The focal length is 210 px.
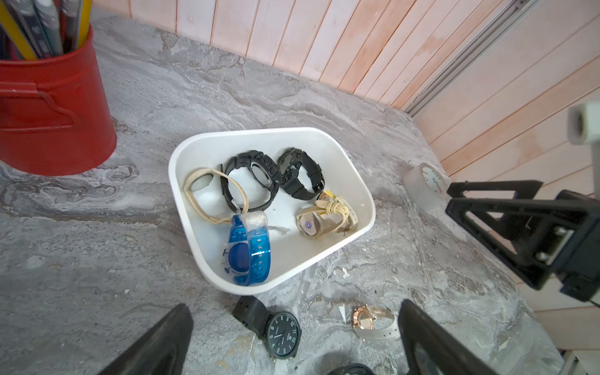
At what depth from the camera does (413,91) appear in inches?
27.17

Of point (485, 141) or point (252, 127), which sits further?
point (485, 141)

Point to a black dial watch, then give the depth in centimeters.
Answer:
[282, 334], 21.8 centimeters

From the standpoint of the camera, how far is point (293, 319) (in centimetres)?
22.8

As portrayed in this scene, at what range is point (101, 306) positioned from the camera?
0.175 meters

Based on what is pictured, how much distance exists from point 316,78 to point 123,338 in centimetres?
58.1

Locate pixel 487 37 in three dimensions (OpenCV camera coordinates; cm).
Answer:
(52.1, -39.0, 56.8)

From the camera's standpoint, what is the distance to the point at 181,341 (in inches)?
3.36

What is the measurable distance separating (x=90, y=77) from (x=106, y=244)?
135 millimetres

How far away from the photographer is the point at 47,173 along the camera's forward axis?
0.646 feet

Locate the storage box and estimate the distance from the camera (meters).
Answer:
(253, 132), 0.258 meters

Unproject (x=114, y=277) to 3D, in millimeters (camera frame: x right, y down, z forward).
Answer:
(-161, 71, 187)

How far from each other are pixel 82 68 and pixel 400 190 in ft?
1.668

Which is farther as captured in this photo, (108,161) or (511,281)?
(511,281)

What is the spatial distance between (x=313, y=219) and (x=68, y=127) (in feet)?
0.846

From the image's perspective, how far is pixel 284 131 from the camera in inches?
11.24

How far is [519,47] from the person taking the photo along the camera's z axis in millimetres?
534

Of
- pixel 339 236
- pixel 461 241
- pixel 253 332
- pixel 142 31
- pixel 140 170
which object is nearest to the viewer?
pixel 253 332

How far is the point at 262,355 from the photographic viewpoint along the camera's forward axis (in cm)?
21.0
